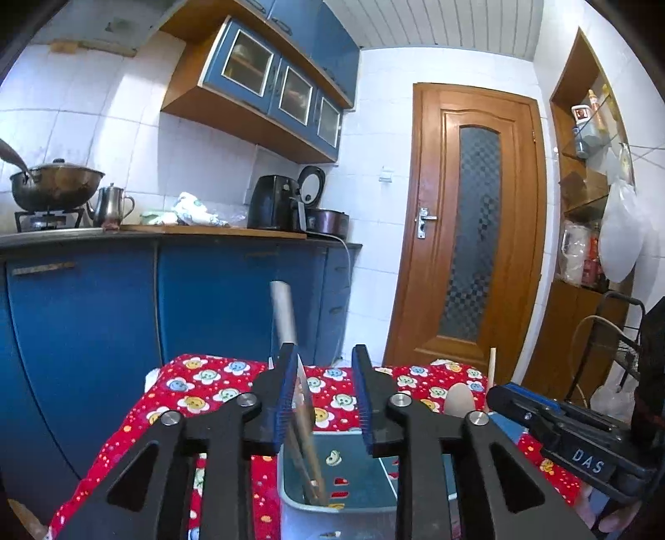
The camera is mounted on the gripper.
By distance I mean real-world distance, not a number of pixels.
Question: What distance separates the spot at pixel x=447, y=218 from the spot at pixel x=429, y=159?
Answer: 37.2 cm.

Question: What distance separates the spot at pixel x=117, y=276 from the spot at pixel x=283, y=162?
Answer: 136.2 cm.

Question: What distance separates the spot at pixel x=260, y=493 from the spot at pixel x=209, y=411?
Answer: 13.4 cm.

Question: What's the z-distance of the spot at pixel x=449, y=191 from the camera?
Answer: 128.1 cm.

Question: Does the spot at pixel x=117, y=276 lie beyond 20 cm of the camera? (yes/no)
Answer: Yes.

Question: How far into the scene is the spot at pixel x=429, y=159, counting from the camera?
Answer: 130.1 cm.

